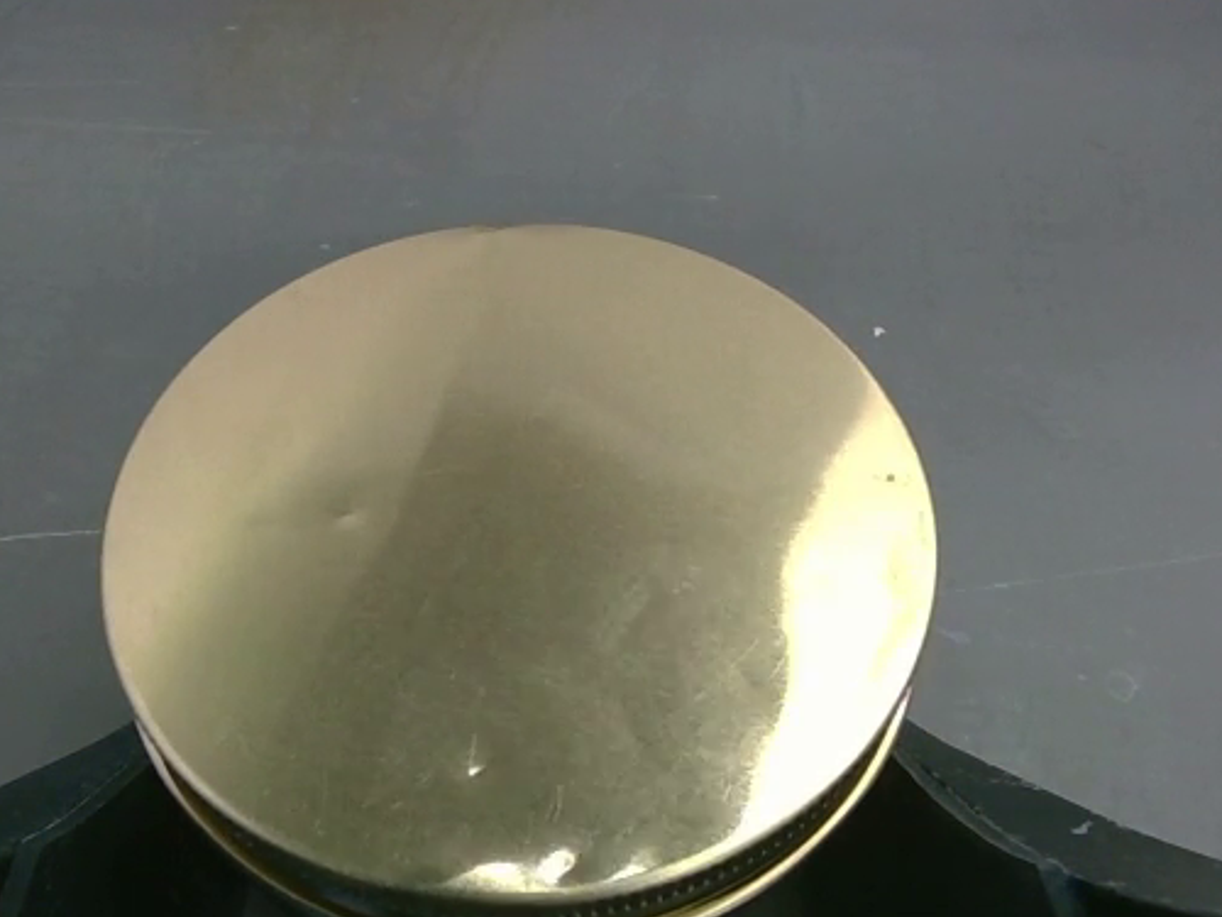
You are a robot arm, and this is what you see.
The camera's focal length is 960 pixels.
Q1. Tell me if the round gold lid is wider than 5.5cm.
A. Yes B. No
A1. A

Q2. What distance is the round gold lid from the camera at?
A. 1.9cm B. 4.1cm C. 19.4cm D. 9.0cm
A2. D

